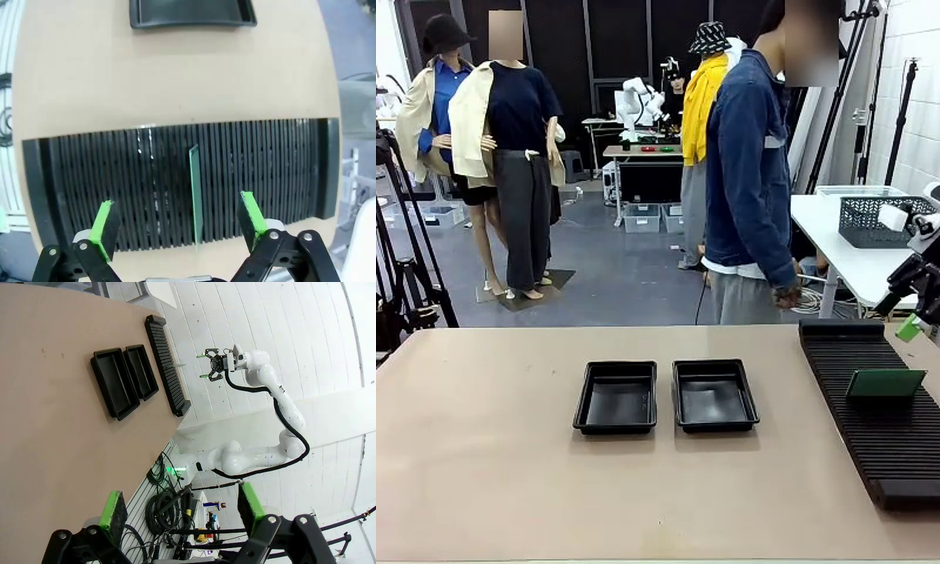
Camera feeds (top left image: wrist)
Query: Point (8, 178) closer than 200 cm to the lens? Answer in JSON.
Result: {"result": true}
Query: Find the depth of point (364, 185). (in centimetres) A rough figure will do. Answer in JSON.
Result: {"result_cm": 140}
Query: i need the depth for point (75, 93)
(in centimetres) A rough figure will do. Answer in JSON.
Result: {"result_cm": 27}
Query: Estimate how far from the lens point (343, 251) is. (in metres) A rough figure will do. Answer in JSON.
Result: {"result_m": 1.49}
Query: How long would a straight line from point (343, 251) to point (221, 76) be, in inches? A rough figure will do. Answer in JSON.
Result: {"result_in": 86}
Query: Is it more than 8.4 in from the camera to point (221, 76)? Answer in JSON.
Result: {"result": true}
